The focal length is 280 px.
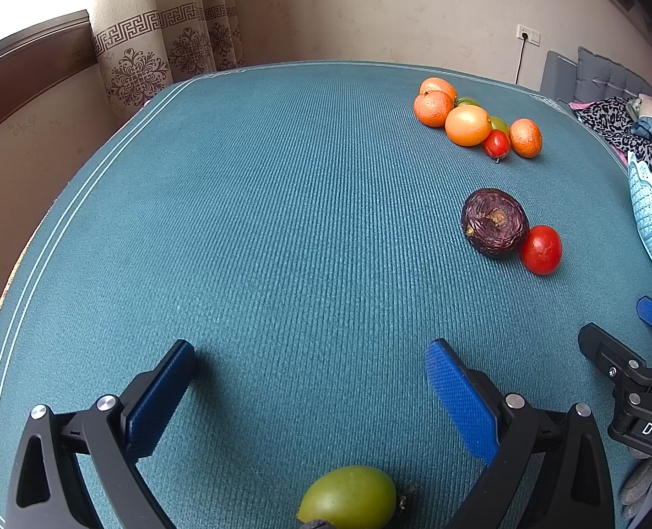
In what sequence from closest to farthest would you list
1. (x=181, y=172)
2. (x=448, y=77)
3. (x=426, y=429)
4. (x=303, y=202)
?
(x=426, y=429) < (x=303, y=202) < (x=181, y=172) < (x=448, y=77)

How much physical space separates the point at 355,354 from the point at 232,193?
124 millimetres

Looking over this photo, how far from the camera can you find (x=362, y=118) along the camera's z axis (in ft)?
0.781

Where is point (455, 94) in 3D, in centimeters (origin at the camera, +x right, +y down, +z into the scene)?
(14.1, -17.9, 23.7)

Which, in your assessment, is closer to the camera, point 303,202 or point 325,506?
point 325,506

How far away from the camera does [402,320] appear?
4.81 inches

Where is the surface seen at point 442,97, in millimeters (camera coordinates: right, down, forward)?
(109, -152, 209)

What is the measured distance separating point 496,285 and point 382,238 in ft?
0.227

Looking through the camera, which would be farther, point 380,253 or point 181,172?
point 181,172

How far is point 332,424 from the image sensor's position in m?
0.096

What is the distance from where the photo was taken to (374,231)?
0.502 ft

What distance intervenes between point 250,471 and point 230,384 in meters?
0.037

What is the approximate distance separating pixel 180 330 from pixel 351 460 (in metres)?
0.094

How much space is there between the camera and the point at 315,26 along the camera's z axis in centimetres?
98.4

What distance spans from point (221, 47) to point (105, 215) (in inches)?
38.17

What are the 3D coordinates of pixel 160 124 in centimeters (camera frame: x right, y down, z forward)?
(-18.2, -15.8, 24.8)

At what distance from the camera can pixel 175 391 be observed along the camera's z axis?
0.277ft

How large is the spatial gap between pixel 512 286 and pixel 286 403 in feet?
0.425

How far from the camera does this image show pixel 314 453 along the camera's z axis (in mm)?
89

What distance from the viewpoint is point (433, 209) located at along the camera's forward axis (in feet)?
0.540

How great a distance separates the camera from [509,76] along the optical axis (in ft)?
3.546

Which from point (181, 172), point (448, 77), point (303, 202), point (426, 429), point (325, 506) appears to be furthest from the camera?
point (448, 77)
